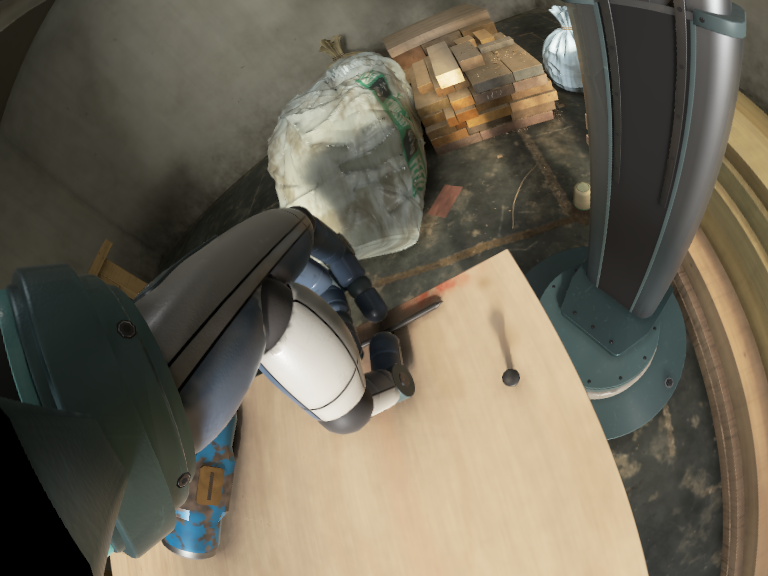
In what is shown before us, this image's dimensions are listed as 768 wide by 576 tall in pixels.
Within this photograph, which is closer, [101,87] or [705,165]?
[705,165]

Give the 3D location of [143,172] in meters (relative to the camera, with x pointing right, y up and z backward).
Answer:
(-2.393, 1.149, -2.300)

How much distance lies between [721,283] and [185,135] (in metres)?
3.45

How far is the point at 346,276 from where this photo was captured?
16.3 centimetres

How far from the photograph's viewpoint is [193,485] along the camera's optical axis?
0.453ft

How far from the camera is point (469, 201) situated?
113.1cm

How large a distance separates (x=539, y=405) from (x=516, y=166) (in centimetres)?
120.9

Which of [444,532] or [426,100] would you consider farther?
[426,100]

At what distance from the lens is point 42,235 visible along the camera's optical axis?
1.64 metres

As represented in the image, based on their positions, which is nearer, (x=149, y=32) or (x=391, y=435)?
(x=391, y=435)

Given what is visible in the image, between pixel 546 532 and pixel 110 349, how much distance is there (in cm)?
14.5

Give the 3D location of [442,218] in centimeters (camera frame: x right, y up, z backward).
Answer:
(22.4, 26.6, -115.8)

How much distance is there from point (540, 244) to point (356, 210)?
0.69 metres

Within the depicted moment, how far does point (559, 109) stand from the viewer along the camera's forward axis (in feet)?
3.67

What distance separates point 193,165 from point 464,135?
256.0 cm

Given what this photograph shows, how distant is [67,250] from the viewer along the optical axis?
1903 mm

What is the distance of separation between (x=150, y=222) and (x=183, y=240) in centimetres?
51.5

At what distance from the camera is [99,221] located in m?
2.37

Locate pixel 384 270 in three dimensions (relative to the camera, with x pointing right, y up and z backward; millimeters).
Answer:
(2, 66, -1179)

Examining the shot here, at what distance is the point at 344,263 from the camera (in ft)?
0.54

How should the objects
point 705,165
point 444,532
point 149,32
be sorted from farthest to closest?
point 149,32, point 705,165, point 444,532

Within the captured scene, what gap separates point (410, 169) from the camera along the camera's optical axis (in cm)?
112.9

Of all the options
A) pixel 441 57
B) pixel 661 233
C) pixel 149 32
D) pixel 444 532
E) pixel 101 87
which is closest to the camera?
pixel 444 532
